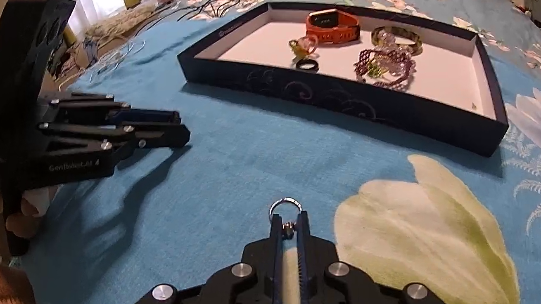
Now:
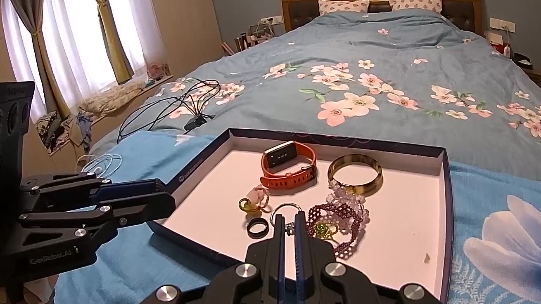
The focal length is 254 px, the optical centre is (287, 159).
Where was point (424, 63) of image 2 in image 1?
[446, 0]
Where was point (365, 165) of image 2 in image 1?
[404, 37]
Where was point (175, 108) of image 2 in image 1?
[194, 15]
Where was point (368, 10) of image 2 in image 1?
out of view
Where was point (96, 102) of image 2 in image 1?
[104, 26]
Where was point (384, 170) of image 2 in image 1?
[422, 42]
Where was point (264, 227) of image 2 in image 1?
[313, 66]
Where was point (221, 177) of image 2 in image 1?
[261, 38]
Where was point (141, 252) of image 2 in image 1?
[172, 98]
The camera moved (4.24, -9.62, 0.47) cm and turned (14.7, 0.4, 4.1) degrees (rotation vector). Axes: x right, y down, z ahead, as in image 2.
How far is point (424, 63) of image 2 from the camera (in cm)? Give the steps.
Match in image 1: (446, 0)
Lens distortion: too large to triangulate
Estimated depth ≈ 87.5 cm
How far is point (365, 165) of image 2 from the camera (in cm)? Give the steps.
Match in image 1: (404, 37)
Lens distortion: too large to triangulate
Estimated depth ≈ 29.4 cm
